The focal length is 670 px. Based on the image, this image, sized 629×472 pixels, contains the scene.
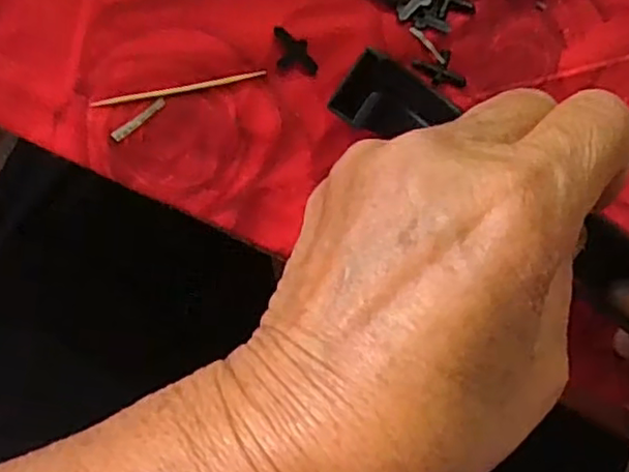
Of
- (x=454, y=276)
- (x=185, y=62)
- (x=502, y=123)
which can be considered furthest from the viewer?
(x=185, y=62)

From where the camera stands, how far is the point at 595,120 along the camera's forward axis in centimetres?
16.2

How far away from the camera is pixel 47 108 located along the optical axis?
241 mm

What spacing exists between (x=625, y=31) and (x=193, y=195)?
0.178m

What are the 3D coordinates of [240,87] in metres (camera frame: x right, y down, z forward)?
(-0.027, -0.054, 0.247)

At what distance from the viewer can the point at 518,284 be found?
14.5 cm

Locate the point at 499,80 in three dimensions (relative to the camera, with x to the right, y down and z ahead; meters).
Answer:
(0.071, -0.060, 0.259)

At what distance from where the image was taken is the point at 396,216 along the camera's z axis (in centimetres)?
15.3

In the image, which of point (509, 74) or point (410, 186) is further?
point (509, 74)

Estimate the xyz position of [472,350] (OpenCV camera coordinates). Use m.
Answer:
(0.034, 0.025, 0.147)

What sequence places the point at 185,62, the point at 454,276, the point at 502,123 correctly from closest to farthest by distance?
the point at 454,276, the point at 502,123, the point at 185,62

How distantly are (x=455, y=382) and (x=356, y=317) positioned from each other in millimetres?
26

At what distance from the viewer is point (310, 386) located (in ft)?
0.499

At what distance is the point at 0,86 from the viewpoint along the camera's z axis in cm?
23.9

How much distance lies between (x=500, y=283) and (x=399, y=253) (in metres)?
0.023

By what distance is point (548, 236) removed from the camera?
0.144m

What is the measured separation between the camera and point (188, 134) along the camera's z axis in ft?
0.801

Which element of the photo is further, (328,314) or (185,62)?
(185,62)

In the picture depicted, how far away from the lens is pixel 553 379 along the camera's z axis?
175 millimetres

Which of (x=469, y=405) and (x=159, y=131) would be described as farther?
(x=159, y=131)

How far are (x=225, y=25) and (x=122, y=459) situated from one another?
159 mm

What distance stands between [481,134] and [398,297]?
0.047 m

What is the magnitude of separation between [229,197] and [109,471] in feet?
0.371
